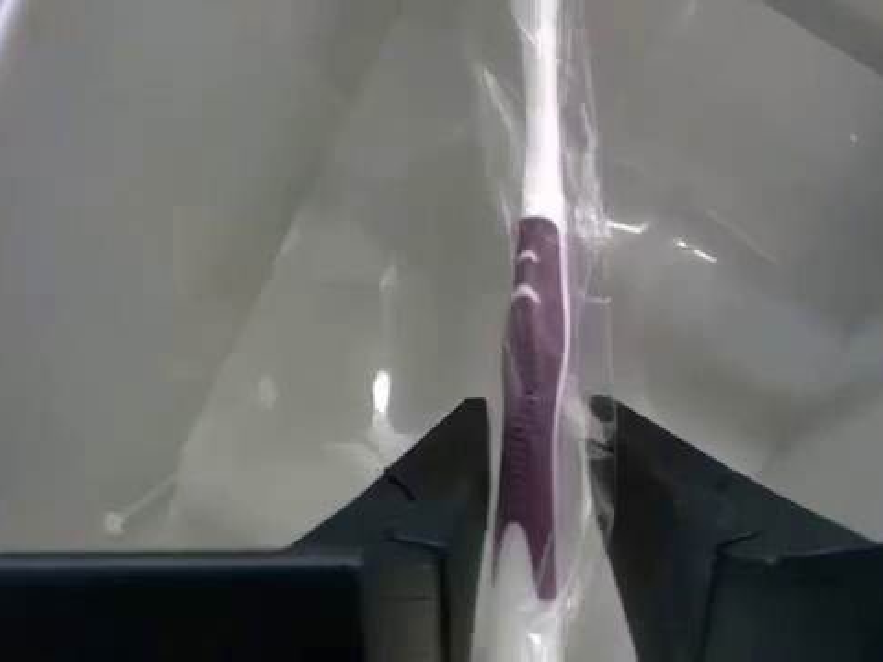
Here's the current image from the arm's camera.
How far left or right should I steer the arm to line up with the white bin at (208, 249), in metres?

Approximately 0.061 metres to the left.

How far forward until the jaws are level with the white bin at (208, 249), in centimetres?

0.8 centimetres in the pointing direction.

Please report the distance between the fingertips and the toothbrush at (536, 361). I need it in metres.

0.024 metres.

